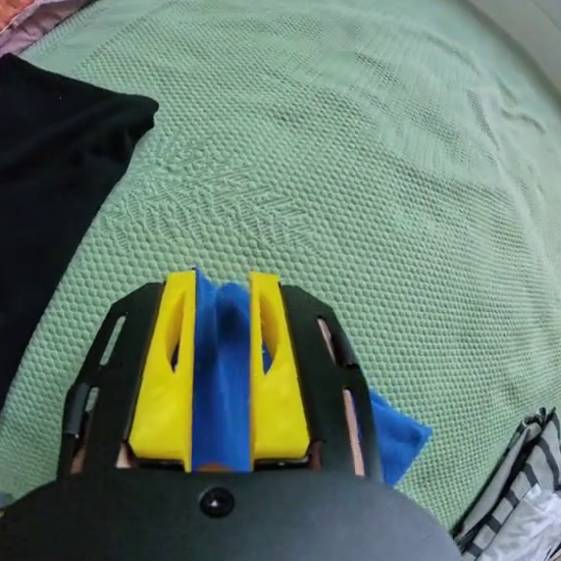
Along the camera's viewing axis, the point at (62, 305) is 17.0cm out.
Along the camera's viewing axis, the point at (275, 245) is 22.1cm out.
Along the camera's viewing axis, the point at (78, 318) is 17.2cm out.
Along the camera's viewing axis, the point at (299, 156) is 24.0cm out.
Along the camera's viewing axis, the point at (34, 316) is 15.7cm out.
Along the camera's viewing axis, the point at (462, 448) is 24.3cm out.
